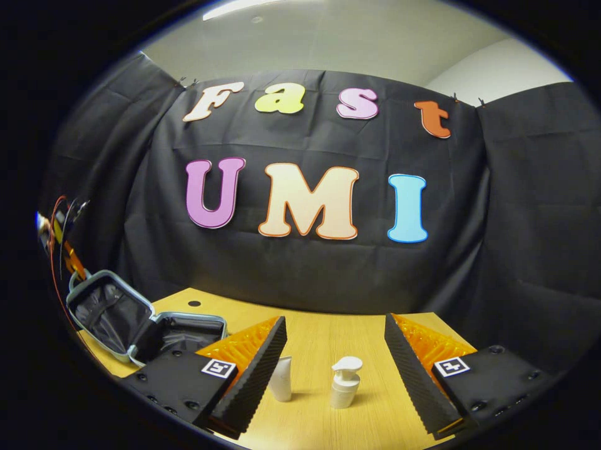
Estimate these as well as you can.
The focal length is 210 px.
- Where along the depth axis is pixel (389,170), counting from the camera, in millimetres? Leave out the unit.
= 740
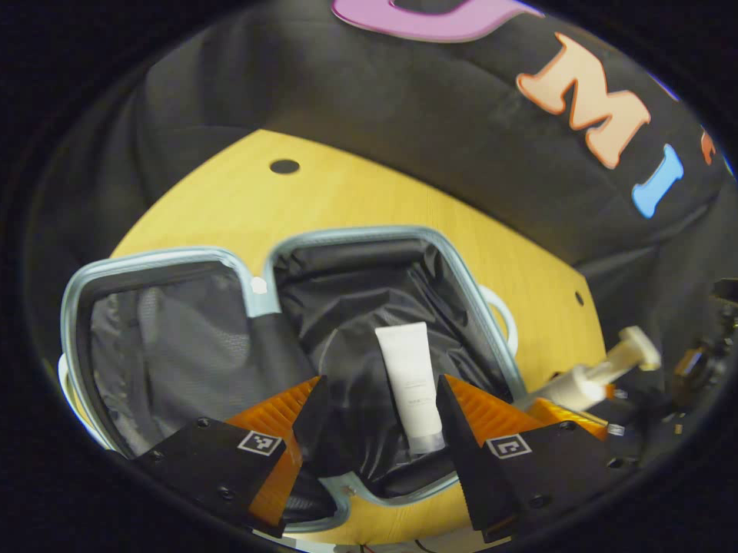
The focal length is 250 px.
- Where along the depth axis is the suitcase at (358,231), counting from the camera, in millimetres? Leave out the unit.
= 255
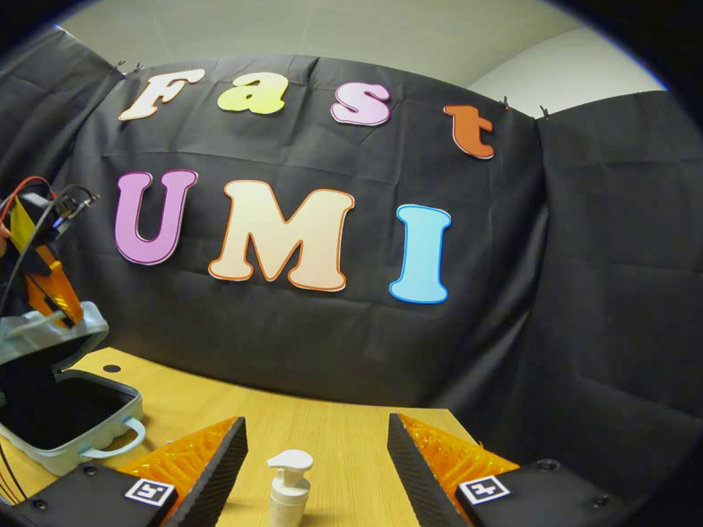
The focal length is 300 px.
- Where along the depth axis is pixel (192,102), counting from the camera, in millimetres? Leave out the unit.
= 744
